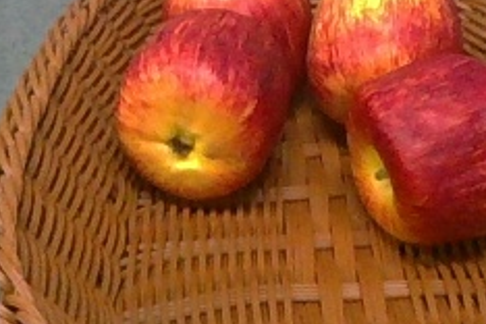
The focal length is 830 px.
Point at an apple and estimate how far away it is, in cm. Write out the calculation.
Position in the image: (443, 127)
Edge pixels: (428, 56), (459, 239)
Size in the image = √((459 − 428)² + (239 − 56)²) = 186 px
Physical size ≈ 6.7 cm
Distance from the camera = focal length × physical size ÷ size in the image = 830 × 6.7 ÷ 186 = 29.9 cm
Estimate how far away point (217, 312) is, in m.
0.286
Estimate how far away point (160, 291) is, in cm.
29.2
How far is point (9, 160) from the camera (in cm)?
26.9
